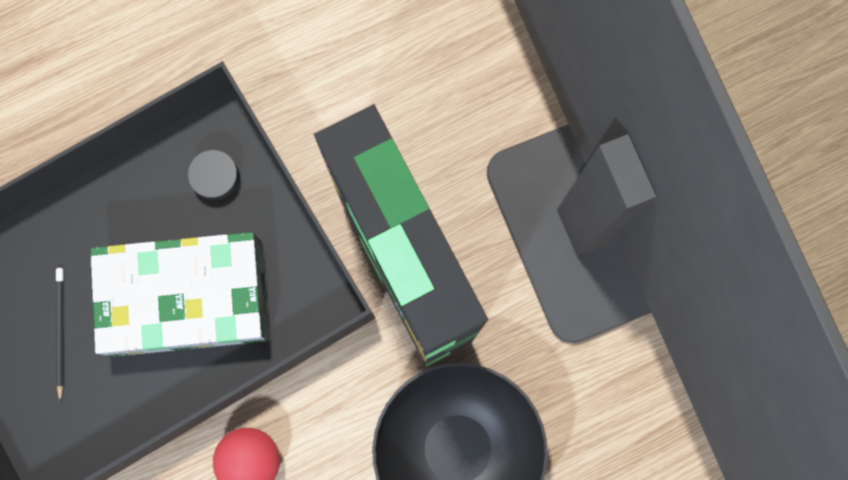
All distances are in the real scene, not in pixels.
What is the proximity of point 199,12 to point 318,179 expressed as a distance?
9.14 inches

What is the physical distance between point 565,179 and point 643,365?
21.2 cm

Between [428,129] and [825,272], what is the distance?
3.891 feet

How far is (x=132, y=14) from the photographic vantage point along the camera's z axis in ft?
3.710

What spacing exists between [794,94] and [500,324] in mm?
1234

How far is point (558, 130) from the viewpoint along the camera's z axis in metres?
1.099

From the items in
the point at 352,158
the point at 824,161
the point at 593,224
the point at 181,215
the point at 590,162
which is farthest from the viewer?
the point at 824,161

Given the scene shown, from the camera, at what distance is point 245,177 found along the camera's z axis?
1098 mm

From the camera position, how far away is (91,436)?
105.4 cm

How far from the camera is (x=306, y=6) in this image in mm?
1132

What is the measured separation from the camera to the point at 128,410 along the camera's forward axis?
1058mm

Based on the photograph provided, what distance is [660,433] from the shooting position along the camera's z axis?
1057 mm

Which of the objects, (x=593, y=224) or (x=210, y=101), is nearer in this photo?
(x=593, y=224)

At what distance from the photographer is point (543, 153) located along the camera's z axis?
1095 mm

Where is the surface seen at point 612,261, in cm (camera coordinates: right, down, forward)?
(19.8, 2.3, 107.6)

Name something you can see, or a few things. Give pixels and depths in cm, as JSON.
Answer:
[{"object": "box", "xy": [401, 235], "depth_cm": 80.0}]

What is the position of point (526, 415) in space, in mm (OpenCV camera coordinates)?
(102, 175, 1022)

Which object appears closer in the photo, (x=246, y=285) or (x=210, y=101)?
(x=246, y=285)
